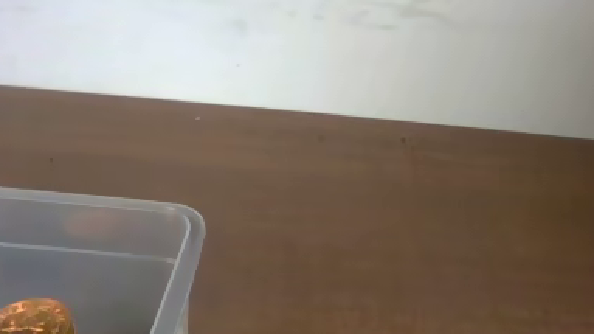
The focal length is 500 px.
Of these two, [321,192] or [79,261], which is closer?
[79,261]

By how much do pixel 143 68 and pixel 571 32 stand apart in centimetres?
49.9

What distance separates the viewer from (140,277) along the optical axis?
0.911ft

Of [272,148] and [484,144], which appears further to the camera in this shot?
[484,144]

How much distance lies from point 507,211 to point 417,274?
5.62 inches

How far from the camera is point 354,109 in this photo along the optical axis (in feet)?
2.048

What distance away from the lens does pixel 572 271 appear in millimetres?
398

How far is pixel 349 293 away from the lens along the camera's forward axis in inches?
14.05

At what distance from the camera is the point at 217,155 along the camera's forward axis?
20.36 inches

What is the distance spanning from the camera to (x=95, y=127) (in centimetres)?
55.1

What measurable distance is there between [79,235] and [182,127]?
12.16 inches

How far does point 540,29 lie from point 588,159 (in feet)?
0.538

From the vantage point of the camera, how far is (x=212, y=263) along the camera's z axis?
377mm

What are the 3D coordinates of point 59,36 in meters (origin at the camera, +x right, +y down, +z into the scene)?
(-0.272, -0.149, 0.595)

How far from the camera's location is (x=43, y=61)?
0.610 meters

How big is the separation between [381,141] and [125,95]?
1.034 ft

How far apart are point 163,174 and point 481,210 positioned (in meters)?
0.302

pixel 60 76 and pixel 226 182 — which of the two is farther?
pixel 60 76

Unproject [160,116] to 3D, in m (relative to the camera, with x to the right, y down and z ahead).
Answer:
(-0.155, -0.058, 0.587)

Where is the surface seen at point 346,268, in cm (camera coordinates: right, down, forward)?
(3.8, 7.7, 38.2)

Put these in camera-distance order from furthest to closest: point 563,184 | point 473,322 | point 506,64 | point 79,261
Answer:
point 506,64, point 563,184, point 473,322, point 79,261

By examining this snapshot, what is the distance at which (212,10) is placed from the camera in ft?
1.886

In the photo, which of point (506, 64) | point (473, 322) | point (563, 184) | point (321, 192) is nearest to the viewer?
point (473, 322)
